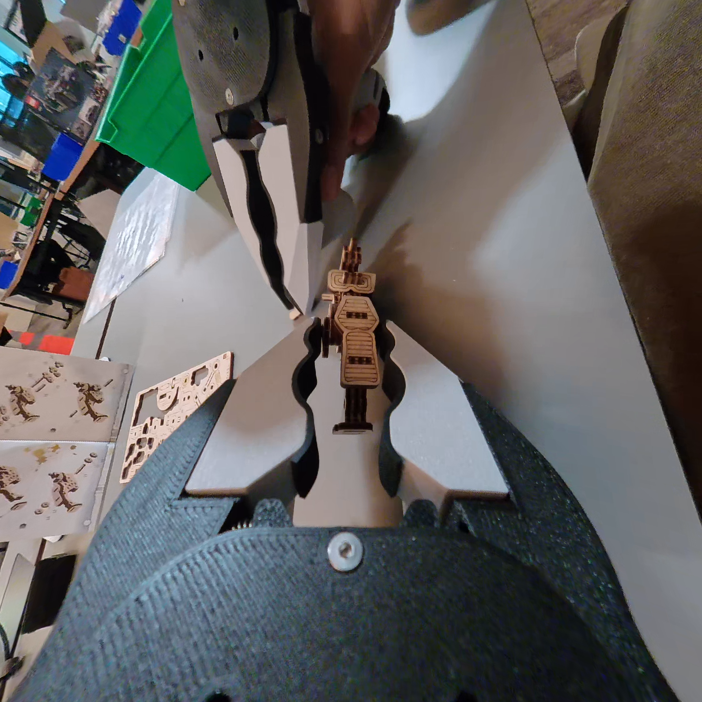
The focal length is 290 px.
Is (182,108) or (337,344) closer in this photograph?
(337,344)

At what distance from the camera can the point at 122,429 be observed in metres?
0.327

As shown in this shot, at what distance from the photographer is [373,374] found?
11.5cm

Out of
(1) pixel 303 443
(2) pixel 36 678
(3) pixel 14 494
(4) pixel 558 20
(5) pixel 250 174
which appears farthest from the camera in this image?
(4) pixel 558 20

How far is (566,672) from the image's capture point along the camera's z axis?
0.127 ft

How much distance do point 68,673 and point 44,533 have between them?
1.208ft

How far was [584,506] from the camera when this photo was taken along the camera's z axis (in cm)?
9.9

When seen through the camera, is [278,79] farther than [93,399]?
No

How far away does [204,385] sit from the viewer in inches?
9.89

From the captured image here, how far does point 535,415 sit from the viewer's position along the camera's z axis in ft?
0.373

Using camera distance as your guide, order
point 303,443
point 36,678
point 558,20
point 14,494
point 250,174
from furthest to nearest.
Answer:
point 558,20
point 14,494
point 250,174
point 303,443
point 36,678

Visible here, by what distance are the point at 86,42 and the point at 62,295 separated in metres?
2.592

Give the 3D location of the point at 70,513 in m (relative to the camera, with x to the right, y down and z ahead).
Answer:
(-0.276, 0.160, 0.290)

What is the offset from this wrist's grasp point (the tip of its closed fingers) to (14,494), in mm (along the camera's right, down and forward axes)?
(-313, 148, 121)

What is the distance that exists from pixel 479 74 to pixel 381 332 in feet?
0.572

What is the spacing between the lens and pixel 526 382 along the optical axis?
0.387 ft

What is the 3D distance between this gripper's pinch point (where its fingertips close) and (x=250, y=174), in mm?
100

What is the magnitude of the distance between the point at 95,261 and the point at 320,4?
5109 millimetres

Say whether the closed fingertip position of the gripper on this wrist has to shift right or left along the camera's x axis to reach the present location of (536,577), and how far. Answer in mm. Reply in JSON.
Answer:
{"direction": "right", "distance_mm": 30}

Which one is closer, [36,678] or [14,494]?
[36,678]

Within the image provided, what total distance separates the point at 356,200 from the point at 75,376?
0.345 meters

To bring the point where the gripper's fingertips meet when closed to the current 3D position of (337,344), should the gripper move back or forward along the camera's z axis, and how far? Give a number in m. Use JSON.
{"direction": "back", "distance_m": 0.021}

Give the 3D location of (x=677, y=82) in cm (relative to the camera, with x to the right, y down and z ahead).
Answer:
(8.8, -7.2, 7.9)

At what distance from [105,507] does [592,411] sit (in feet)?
1.343

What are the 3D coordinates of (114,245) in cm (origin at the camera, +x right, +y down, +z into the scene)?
(-45.8, -20.4, 57.1)

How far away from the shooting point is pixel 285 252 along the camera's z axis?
0.536ft

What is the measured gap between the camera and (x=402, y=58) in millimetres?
220
